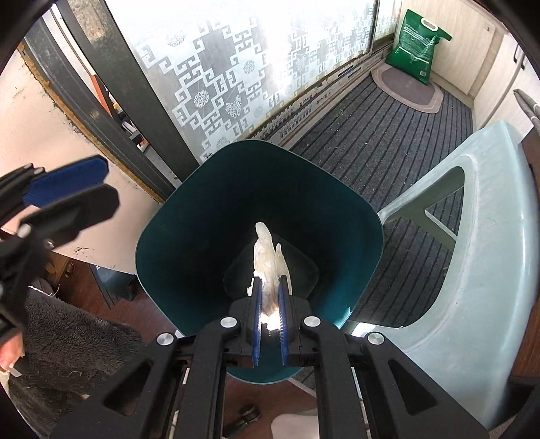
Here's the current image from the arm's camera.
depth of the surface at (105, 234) That's 21.4 centimetres.
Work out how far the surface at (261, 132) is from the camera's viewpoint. Around 44.6 centimetres.
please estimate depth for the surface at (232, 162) About 25.6 centimetres.
